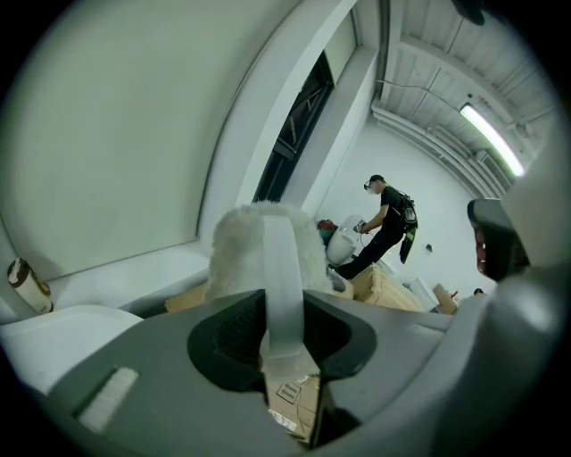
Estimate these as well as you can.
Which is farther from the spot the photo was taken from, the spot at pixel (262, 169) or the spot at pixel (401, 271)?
the spot at pixel (401, 271)
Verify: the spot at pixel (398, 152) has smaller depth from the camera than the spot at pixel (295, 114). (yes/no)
no
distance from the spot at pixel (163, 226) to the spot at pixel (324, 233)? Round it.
about 2.3 m
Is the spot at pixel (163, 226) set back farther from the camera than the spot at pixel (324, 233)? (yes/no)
no
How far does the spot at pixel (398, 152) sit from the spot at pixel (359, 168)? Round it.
about 0.8 m
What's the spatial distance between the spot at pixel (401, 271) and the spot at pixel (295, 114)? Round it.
about 3.2 m
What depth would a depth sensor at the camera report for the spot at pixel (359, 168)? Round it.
about 2.2 m
